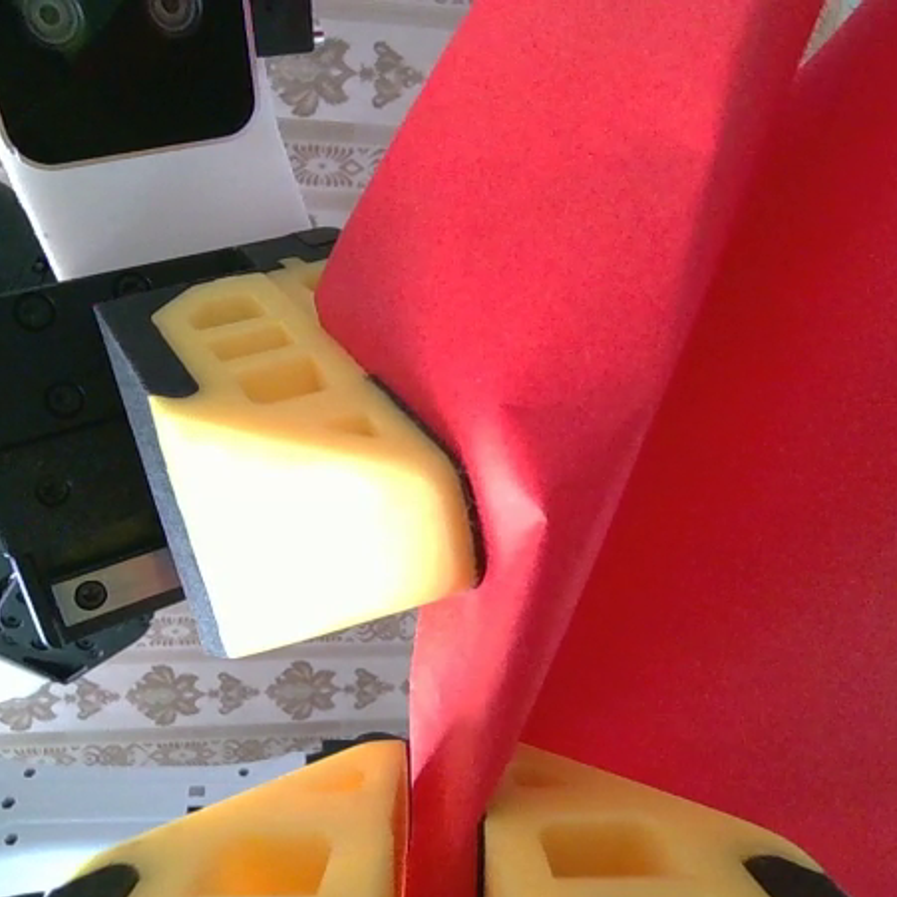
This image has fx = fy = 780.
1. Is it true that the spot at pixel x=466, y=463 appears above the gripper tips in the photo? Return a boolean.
True.
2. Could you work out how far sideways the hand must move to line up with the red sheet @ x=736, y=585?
0.05 m to the right.
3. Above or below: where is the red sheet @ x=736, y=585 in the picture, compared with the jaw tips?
Above.
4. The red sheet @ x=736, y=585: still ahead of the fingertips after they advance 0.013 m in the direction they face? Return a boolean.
True
